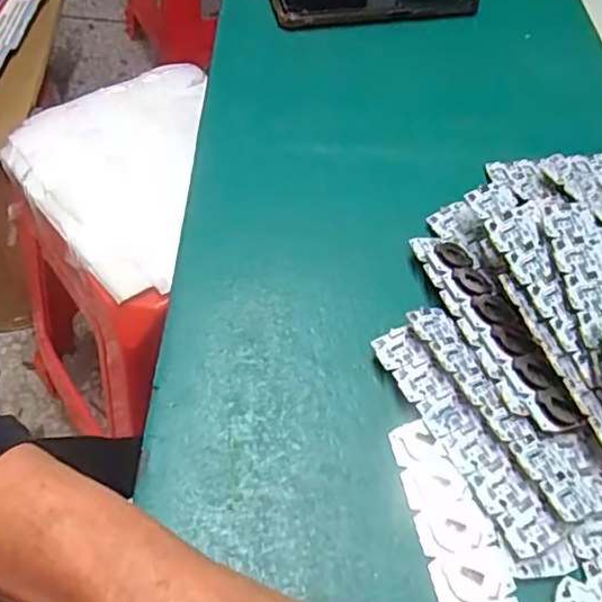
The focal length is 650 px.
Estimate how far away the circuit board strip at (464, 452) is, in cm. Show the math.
Edge pixels: (390, 331), (556, 574)
Physical span ≈ 13.0 cm
Span in the image = √((556 − 390)² + (574 − 331)²) = 294 px
Depth = focal length × physical span ÷ span in the image = 650 × 13.0 ÷ 294 = 28.7 cm
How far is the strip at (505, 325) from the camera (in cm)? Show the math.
Edge pixels: (433, 242), (570, 431)
Physical span ≈ 11.5 cm
Span in the image = √((570 − 433)² + (431 − 242)²) = 233 px
Depth = focal length × physical span ÷ span in the image = 650 × 11.5 ÷ 233 = 32.1 cm
